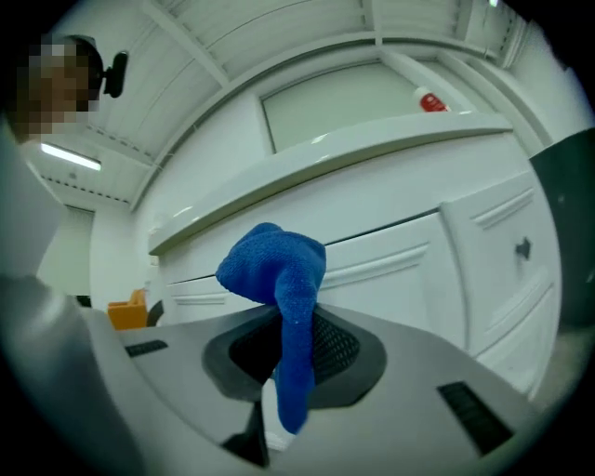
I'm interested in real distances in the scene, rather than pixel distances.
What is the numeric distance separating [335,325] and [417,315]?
0.142 metres

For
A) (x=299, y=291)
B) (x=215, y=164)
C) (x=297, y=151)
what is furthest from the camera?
(x=215, y=164)

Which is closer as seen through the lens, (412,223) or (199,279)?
(412,223)

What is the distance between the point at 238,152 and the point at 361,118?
3.312 ft

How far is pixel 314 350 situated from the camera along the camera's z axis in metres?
0.087

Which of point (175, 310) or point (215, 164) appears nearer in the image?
point (175, 310)

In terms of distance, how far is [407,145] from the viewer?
0.473ft

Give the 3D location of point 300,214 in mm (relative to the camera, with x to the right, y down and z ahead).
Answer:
(4, -29, 190)

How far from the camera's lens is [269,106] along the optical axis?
116.7 cm

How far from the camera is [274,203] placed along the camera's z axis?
0.206 m

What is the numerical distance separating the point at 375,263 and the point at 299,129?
1216mm

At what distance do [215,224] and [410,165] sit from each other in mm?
332

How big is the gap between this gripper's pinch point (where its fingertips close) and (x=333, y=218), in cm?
11.3

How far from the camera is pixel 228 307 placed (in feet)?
0.700

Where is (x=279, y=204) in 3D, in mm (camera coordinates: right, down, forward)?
(-27, -45, 203)

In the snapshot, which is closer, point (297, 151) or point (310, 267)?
point (310, 267)

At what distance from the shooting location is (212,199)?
216 mm

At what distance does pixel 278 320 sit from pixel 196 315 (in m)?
0.290

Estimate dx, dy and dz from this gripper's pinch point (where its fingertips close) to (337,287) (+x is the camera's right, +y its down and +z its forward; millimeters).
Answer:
(55, 12, 57)

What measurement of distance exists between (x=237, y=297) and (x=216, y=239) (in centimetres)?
11.2

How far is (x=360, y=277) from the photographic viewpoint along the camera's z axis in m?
0.155

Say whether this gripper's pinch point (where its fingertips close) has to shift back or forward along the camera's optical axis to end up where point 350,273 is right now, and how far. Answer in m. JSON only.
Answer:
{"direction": "forward", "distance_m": 0.052}

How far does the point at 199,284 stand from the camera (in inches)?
9.50

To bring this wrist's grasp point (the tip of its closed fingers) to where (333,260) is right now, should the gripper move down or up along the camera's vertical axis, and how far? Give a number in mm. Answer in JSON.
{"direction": "up", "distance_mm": 22}

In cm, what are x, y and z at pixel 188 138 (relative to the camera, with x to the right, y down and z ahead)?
(-163.6, -144.4, 152.4)

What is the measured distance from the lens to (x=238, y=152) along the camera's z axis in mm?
1022

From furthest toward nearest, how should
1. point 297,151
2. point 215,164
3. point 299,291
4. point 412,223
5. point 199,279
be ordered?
point 215,164
point 199,279
point 297,151
point 412,223
point 299,291
